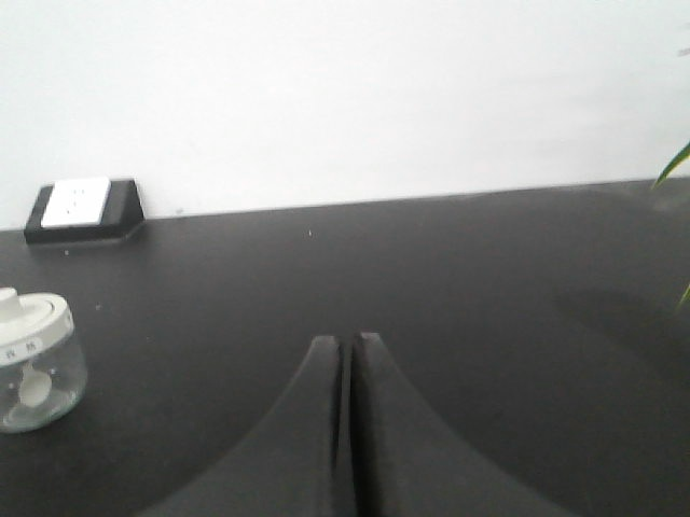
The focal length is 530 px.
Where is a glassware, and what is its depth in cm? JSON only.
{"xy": [33, 361], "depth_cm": 38.1}
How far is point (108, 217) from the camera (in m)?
0.79
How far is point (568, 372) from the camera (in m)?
0.42
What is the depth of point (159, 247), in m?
0.74
